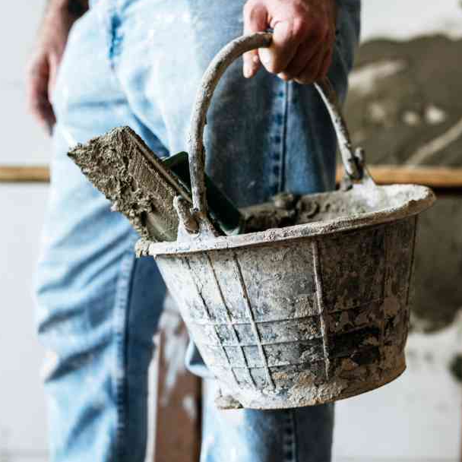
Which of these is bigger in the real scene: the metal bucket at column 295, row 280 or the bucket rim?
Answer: the metal bucket
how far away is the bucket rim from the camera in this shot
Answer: 105.1 cm
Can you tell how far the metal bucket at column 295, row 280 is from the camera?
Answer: 108.4 cm
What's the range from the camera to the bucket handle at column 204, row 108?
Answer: 111.4 cm
